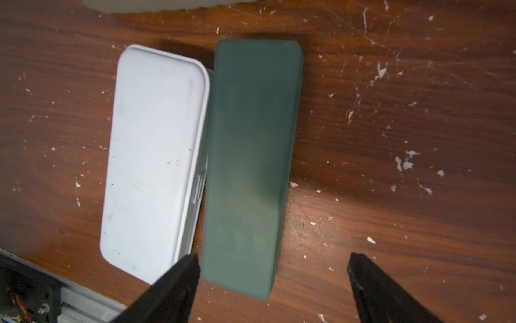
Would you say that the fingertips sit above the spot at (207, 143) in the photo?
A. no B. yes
A. no
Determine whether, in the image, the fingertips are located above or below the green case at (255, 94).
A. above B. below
B. below
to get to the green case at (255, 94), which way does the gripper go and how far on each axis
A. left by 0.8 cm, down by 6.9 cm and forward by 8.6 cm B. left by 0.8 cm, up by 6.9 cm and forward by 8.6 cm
B. left by 0.8 cm, up by 6.9 cm and forward by 8.6 cm
